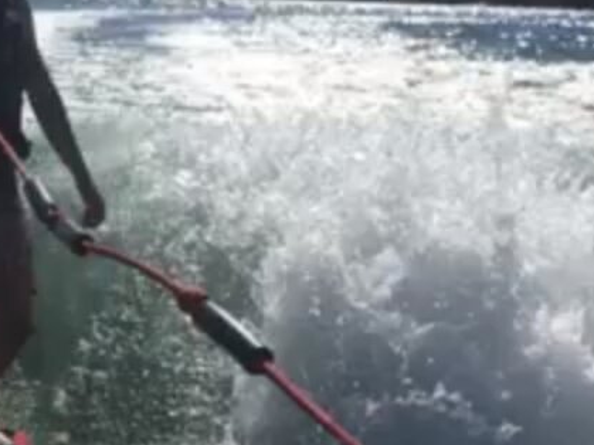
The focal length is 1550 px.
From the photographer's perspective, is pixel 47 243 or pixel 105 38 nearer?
pixel 47 243

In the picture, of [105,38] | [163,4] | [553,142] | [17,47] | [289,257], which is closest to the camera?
[17,47]

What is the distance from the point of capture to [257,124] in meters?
11.4

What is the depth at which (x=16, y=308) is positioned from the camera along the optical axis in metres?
6.14

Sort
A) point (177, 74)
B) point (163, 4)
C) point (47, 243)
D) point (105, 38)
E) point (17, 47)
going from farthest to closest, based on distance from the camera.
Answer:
1. point (163, 4)
2. point (105, 38)
3. point (177, 74)
4. point (47, 243)
5. point (17, 47)

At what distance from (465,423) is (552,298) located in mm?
1026

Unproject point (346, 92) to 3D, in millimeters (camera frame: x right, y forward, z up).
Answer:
(692, 21906, 1827)

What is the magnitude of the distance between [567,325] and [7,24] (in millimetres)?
2748

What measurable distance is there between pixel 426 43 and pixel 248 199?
34962mm

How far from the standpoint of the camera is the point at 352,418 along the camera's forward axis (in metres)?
6.49

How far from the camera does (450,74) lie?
28.9 meters

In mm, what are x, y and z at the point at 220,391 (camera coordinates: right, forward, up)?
(-352, 7133, -772)

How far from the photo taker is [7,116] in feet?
20.1

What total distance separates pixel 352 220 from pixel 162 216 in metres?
2.39

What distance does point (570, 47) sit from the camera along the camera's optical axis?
152ft

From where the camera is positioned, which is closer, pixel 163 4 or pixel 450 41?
pixel 450 41

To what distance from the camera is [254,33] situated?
42.0m

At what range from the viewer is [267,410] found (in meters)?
6.42

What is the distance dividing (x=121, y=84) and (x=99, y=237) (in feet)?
33.2

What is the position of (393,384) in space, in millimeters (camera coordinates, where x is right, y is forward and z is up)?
(398, 6589, -676)

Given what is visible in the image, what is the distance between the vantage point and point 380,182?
26.7 feet

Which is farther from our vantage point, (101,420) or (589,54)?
(589,54)

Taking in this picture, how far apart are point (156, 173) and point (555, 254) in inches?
157
